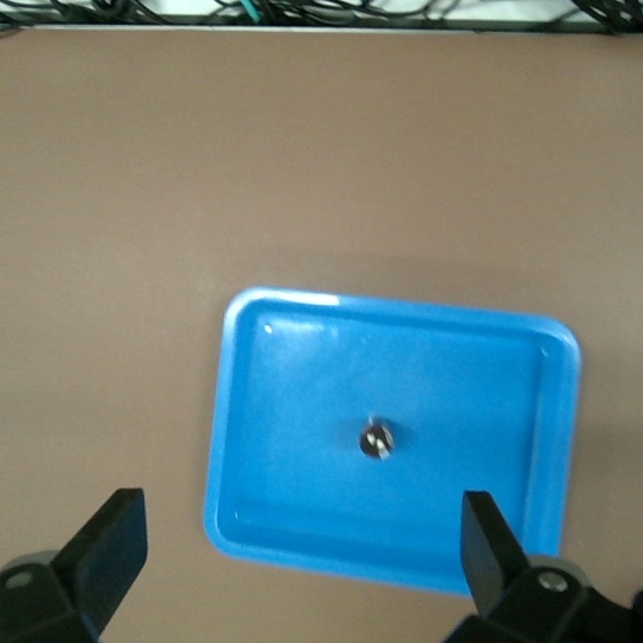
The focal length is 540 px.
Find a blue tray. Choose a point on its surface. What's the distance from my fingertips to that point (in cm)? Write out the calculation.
Where the fingertips would meet: pixel (303, 519), depth ≈ 16.4 cm
Blue tray: pixel (469, 387), depth ≈ 52.3 cm
Forward = object depth - fingertip depth = 52.3 - 16.4 = 35.9 cm
Right of the fingertips ≈ 13.9 cm
Down from the fingertips ≈ 0.7 cm
Distance = sqrt(forward^2 + right^2 + down^2) = sqrt(35.9^2 + 13.9^2 + 0.7^2) = 38.5 cm
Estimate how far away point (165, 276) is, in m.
0.555
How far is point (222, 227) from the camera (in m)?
0.550
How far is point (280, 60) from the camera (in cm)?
54.6
